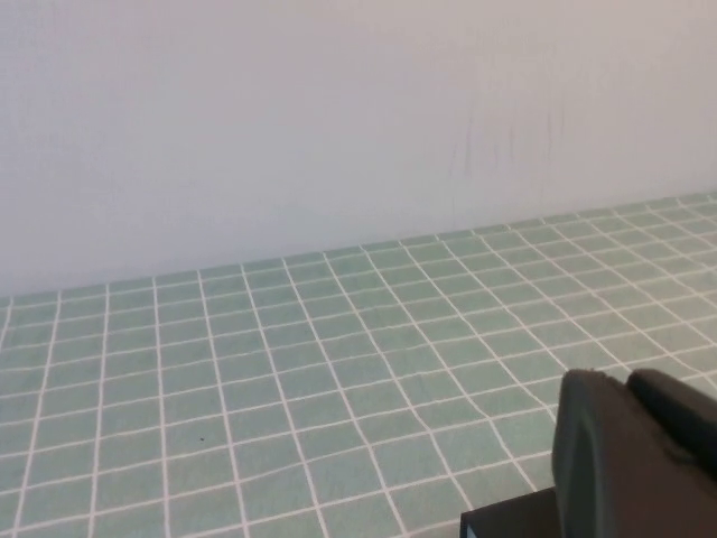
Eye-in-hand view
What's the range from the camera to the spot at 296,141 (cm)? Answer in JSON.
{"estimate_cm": 73.5}
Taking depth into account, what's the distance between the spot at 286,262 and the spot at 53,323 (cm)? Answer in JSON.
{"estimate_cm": 25.5}
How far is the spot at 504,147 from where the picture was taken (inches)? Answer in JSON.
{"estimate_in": 32.0}
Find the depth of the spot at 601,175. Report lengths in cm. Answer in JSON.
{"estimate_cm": 87.4}
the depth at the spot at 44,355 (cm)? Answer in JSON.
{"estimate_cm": 64.1}
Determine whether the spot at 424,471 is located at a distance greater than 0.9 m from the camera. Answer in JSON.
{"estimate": false}
